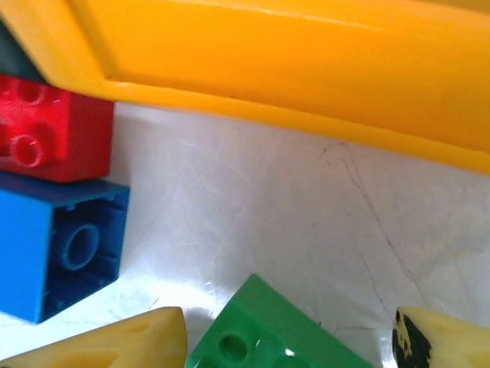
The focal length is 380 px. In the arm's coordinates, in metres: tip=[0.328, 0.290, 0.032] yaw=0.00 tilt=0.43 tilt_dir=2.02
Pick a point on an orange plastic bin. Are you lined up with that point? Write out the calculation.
Orange plastic bin: pixel (316, 38)
Going straight down, the gripper lands at: (293, 316)
Offset right in the image ≈ 0.012 m
Offset up in the image ≈ 0.058 m
Image right, in the arm's axes = (cos(yaw), sin(yaw)) = (cos(0.00), sin(0.00)) = (1.000, 0.000)
Image up, in the arm's axes = (-sin(yaw), cos(yaw)) = (0.000, 1.000)
Move = offset right · image right + offset up · image up = 0.012 · (1.000, 0.000) + 0.058 · (0.000, 1.000) = (0.012, 0.058) m
Goal = tip + move = (0.328, 0.290) + (0.012, 0.058) = (0.340, 0.348) m
Distance to move = √(0.012² + 0.058²) = 0.059 m
Lined up (within 0.02 m)? 0.059 ≥ 0.02, so no
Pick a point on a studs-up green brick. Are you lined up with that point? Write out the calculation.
Studs-up green brick: pixel (269, 360)
Going straight down, the gripper lands at: (293, 316)
Offset right in the image ≈ -0.005 m
Offset up in the image ≈ -0.009 m
Image right, in the arm's axes = (cos(yaw), sin(yaw)) = (cos(0.00), sin(0.00)) = (1.000, 0.000)
Image up, in the arm's axes = (-sin(yaw), cos(yaw)) = (0.000, 1.000)
Move = offset right · image right + offset up · image up = -0.005 · (1.000, 0.000) + (-0.009) · (0.000, 1.000) = (-0.005, -0.009) m
Goal = tip + move = (0.328, 0.290) + (-0.005, -0.009) = (0.323, 0.281) m
Distance to move = √((-0.005)² + (-0.009)²) = 0.010 m
Lined up (within 0.02 m)? 0.010 < 0.02, so yes
